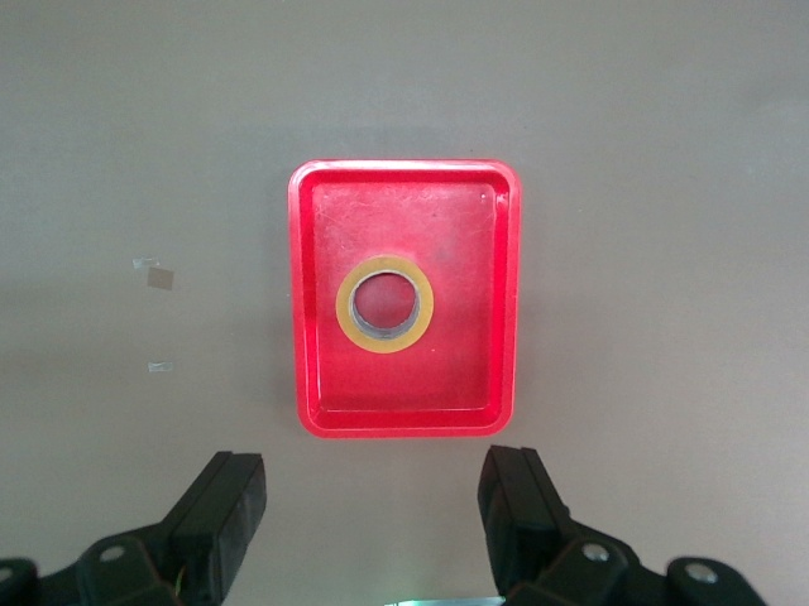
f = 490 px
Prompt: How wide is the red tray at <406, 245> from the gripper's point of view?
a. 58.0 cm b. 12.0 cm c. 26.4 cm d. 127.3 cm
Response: c.

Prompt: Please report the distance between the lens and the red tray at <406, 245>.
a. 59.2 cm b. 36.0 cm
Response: a.

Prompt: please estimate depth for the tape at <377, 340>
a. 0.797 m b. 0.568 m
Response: b.

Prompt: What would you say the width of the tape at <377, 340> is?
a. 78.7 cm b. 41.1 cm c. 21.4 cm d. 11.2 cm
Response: d.

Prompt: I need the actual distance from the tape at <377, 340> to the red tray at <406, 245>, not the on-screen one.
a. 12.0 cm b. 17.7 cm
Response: a.

